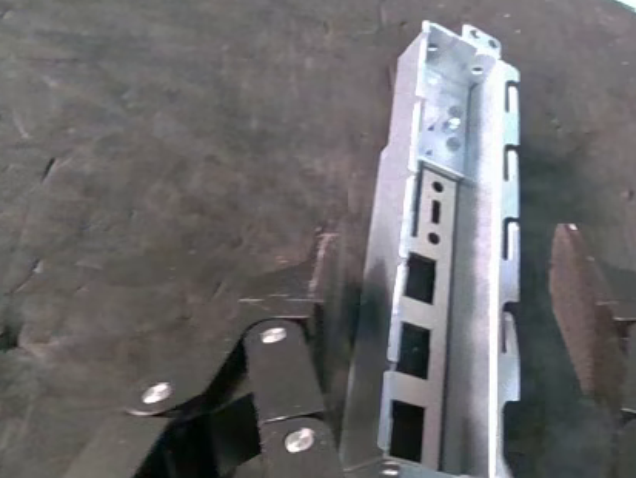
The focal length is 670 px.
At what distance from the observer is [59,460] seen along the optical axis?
0.135 metres

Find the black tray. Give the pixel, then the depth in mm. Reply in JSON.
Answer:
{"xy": [36, 91], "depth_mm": 161}

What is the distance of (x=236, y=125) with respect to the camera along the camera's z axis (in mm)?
178

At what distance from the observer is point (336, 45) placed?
0.201m

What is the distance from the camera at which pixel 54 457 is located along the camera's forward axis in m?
0.135

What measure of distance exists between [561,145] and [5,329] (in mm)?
177

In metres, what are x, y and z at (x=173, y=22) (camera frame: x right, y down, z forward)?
(-0.037, -0.057, 0.182)

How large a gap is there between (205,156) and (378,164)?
0.161 ft

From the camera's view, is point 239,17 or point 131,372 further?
point 239,17

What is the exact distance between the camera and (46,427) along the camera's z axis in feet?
0.449

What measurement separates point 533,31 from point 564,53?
0.015m

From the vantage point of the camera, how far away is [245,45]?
0.188m

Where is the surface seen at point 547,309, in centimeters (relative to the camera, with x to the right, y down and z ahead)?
(7.0, 2.2, 19.8)

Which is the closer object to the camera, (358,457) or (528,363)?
(358,457)

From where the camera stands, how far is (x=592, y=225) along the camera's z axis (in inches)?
8.62

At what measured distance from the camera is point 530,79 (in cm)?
23.2

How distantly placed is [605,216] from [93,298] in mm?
166
